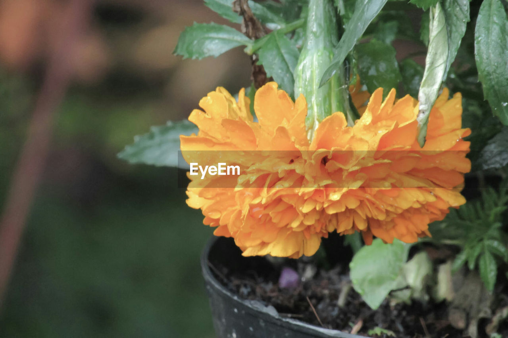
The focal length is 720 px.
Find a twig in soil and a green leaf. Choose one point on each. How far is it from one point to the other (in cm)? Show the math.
Twig in soil: at (314, 312), depth ≈ 23.7 cm
Green leaf: at (208, 41), depth ≈ 22.7 cm
Offset in the image plane ≈ 9.3 cm
Depth offset = 23.7 - 22.7 = 1.0 cm
Total distance = √(offset in the image plane² + depth offset²) = √(9.3² + 1.0²) = 9.4 cm
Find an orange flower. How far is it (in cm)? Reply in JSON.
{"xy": [324, 169], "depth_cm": 18.1}
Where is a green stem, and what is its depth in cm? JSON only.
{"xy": [281, 29], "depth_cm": 21.5}
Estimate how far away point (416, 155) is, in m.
0.18
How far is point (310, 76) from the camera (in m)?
0.20
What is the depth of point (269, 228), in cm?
18.5
